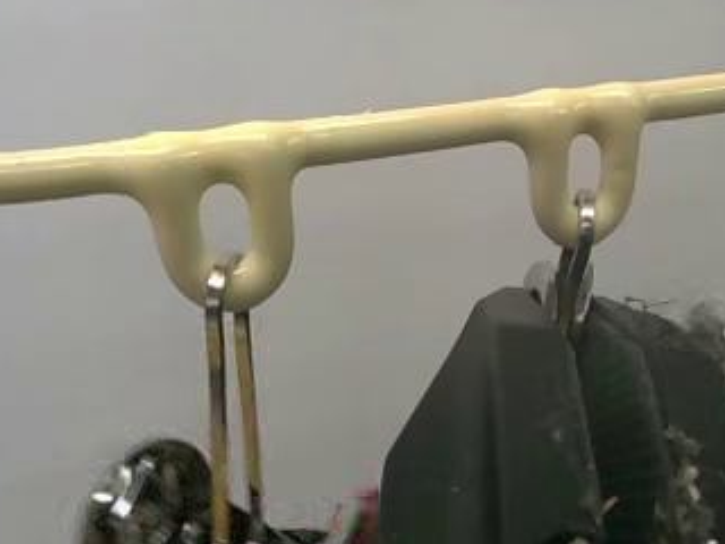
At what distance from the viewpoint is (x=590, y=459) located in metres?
0.067

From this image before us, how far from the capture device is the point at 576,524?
0.062 meters

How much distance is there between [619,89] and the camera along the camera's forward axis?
0.102 m

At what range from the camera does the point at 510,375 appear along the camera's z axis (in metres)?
0.075

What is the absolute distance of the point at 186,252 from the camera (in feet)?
0.343

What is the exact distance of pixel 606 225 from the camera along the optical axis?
106mm

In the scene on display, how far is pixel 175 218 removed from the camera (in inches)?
3.99

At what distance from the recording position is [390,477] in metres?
0.074

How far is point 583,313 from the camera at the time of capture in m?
0.096
